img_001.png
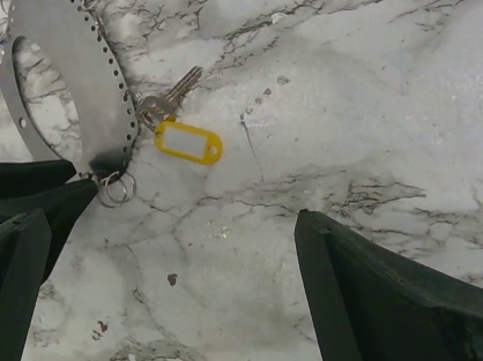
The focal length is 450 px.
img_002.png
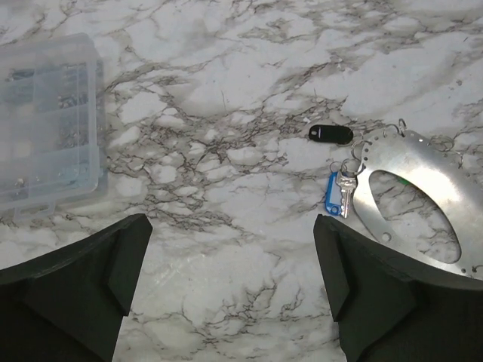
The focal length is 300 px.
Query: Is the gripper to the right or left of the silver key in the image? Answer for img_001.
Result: right
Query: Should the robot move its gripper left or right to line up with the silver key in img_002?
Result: right
